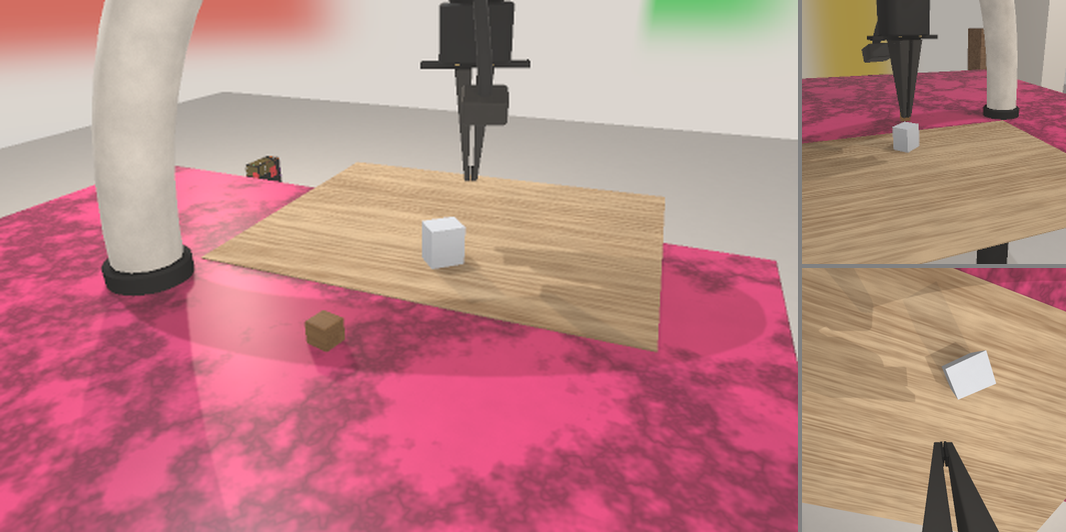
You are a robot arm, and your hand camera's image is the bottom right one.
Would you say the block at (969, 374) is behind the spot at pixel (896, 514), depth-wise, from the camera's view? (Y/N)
N.
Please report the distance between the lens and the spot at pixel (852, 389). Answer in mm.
Around 160 millimeters.
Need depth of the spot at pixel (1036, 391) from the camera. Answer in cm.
Around 16.8 centimeters.
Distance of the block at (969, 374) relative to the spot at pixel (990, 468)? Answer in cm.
Around 17.2 centimeters.
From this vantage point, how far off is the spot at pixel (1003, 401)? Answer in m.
Around 0.171 meters.
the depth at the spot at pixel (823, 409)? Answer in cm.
Around 16.7 centimeters.
